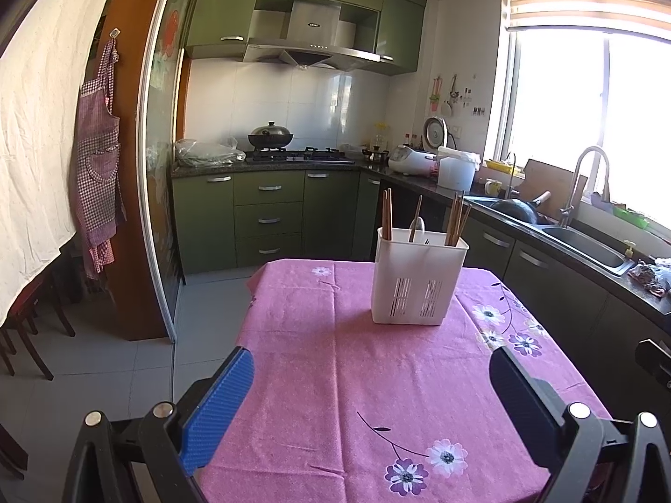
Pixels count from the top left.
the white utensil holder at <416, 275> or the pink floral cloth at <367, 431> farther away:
the white utensil holder
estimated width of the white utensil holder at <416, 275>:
139 mm
